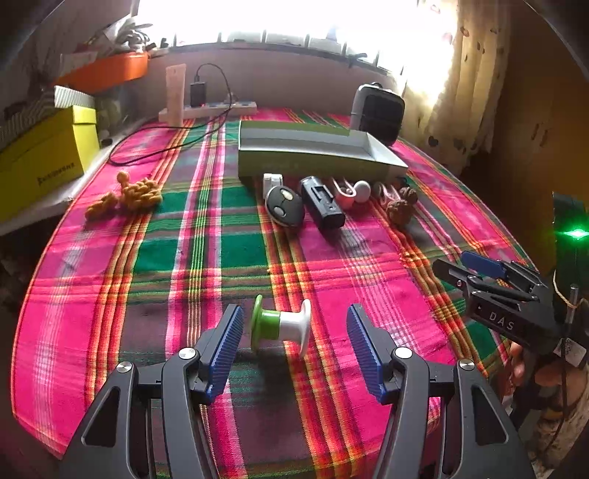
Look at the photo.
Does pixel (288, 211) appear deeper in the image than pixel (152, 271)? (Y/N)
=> Y
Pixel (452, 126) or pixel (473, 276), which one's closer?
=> Pixel (473, 276)
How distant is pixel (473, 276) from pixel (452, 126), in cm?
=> 89.4cm
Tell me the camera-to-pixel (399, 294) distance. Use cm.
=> 17.0cm
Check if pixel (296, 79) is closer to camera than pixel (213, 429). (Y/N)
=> N
